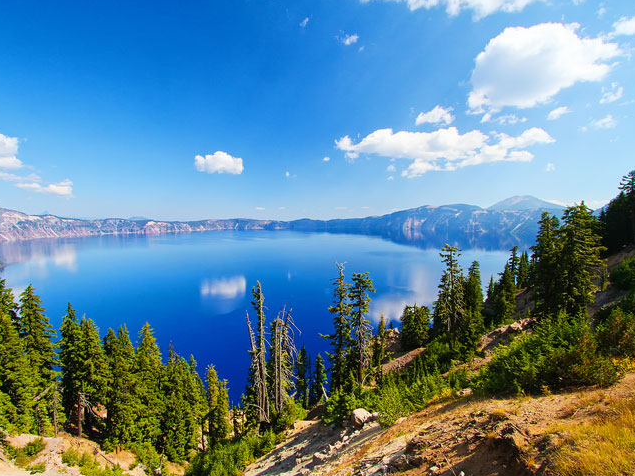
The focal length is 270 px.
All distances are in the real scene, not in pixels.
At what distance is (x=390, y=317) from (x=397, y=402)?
222 ft

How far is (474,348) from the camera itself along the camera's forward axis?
26141mm

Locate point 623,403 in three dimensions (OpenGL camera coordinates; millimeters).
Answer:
(6075, -3284, -4977)

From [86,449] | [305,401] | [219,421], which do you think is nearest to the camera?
[86,449]

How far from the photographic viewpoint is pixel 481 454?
17.3 feet

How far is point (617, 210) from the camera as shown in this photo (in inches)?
1771

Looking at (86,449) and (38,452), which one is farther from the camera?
(86,449)

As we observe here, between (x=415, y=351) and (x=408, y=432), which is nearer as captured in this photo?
(x=408, y=432)

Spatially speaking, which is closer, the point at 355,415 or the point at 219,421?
the point at 355,415

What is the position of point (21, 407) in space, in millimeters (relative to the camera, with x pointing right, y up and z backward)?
(-23974, -13874, -22942)

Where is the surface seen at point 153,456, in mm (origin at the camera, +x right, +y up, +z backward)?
(-15853, -21422, -26858)

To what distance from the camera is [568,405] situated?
6184 millimetres

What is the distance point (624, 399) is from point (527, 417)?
1942 mm

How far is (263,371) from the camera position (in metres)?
19.1

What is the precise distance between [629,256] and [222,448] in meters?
60.2

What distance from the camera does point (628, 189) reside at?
40708 mm

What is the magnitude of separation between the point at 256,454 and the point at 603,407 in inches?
738

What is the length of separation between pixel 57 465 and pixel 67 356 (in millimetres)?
9193

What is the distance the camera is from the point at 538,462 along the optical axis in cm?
432

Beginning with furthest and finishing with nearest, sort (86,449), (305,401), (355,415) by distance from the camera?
(305,401), (86,449), (355,415)

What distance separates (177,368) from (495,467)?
120 feet

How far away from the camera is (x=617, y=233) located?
44.4m

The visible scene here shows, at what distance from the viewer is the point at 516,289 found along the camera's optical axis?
50.4 metres
